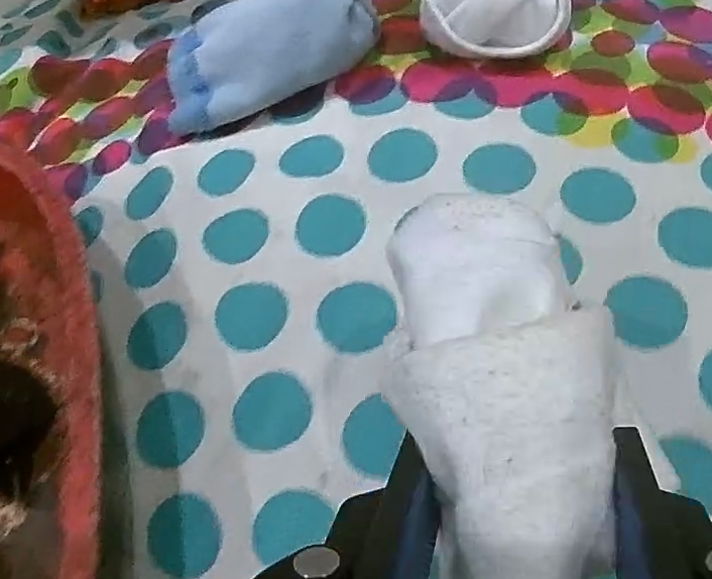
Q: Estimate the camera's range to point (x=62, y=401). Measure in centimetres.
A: 19.2 cm
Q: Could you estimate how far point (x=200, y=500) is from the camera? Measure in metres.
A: 0.163 m
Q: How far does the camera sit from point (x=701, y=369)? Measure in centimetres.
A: 14.8 cm
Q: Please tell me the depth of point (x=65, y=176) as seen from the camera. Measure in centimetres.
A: 26.1 cm
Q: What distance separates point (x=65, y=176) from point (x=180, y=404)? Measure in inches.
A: 5.6 in
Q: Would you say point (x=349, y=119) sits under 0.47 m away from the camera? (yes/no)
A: yes
